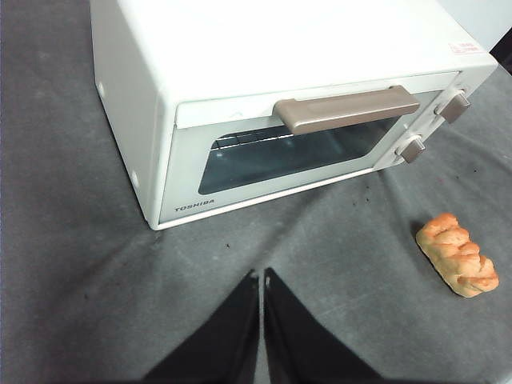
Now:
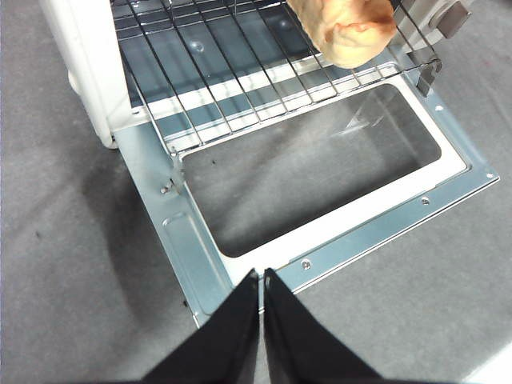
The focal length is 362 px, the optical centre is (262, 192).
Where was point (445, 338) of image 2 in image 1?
out of view
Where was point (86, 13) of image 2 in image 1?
[178, 147]
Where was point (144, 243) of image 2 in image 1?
[170, 310]
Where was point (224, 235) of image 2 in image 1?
hidden
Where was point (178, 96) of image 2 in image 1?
[211, 194]
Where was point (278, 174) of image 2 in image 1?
[279, 258]
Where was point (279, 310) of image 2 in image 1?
on the gripper
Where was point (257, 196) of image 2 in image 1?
hidden
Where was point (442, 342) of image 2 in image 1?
out of view
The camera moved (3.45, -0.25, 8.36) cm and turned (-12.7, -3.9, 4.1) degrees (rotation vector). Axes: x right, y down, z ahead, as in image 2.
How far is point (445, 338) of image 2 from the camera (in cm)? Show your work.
Same point in image 1: out of view, so can't triangulate
Depth ~ 30.6 cm
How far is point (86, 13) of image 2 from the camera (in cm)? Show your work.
Same point in image 1: (178, 147)
Lens distortion: small
With the camera's turn undone = (178, 147) rotated by (12.7, 3.9, -4.1) degrees = (194, 69)
Shift in x = 194 - 86 = 108 px
Pixels from centre = 194 - 262 = -68 px
Depth = (focal length * move right - pixels from centre * move ahead) / shift = (362 * 3.45 - (-68) * 8.36) / 108 = (1248.9 - (-568.48)) / 108 = 1817.38 / 108 = 16.8 cm
